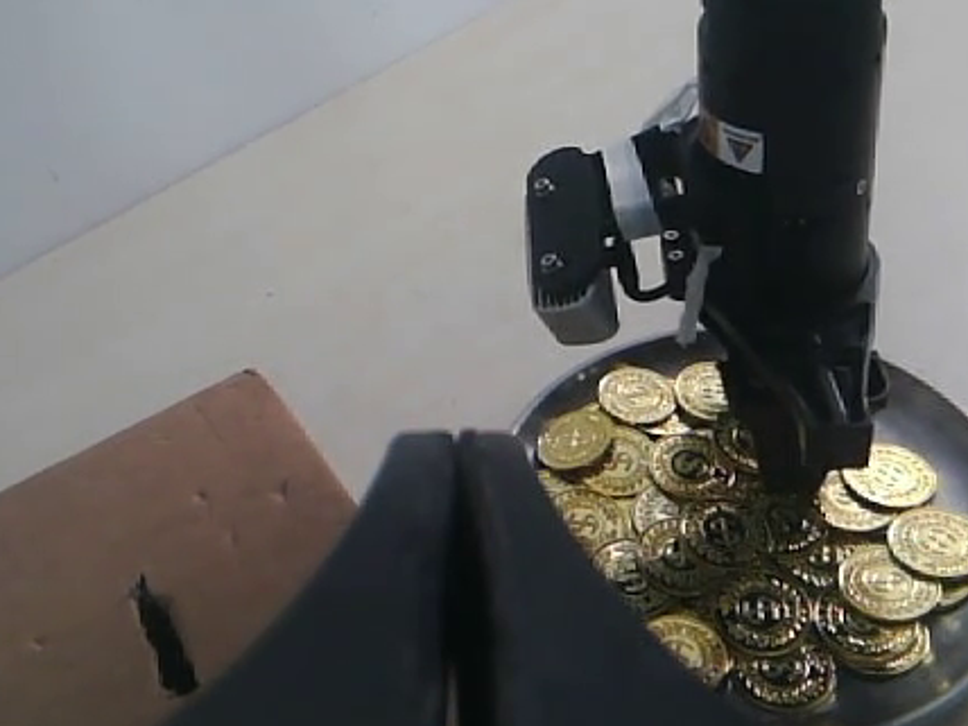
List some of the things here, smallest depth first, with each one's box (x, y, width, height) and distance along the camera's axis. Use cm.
gold coin: [733, 645, 104, 67], 36.5 cm
gold coin: [837, 622, 95, 57], 37.1 cm
gold coin: [717, 574, 93, 82], 38.1 cm
gold coin: [839, 547, 102, 75], 38.5 cm
gold coin: [683, 498, 77, 72], 40.6 cm
gold coin: [755, 495, 71, 59], 40.6 cm
gold coin: [640, 518, 75, 79], 40.8 cm
gold coin: [816, 473, 77, 61], 41.1 cm
gold coin: [841, 443, 98, 66], 41.6 cm
gold coin: [631, 486, 50, 48], 43.2 cm
gold coin: [649, 434, 82, 66], 43.4 cm
gold coin: [581, 427, 70, 71], 45.2 cm
gold coin: [538, 409, 75, 61], 46.7 cm
gold coin: [674, 362, 54, 61], 47.0 cm
gold coin: [597, 366, 79, 59], 48.2 cm

